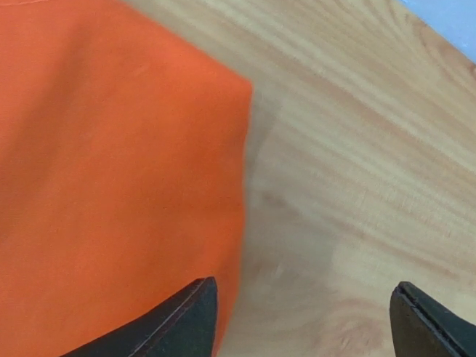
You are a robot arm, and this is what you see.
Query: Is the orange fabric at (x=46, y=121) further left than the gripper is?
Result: yep
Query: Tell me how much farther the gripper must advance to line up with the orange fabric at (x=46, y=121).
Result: about 3.5 cm
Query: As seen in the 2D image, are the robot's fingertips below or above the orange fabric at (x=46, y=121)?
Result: below
